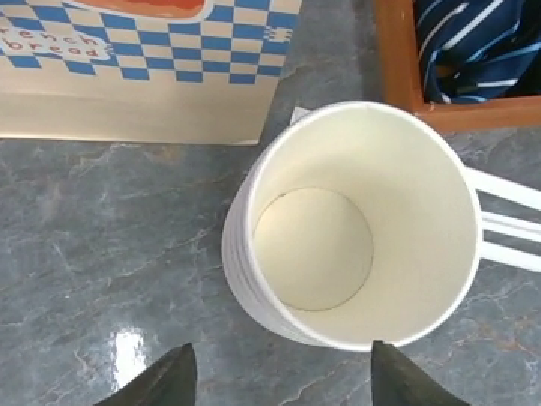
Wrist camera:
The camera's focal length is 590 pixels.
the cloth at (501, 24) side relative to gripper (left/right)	right
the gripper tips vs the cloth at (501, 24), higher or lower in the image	lower
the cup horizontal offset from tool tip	right 3.6 cm
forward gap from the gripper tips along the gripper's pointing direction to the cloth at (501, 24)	23.6 cm
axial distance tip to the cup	13.1 cm
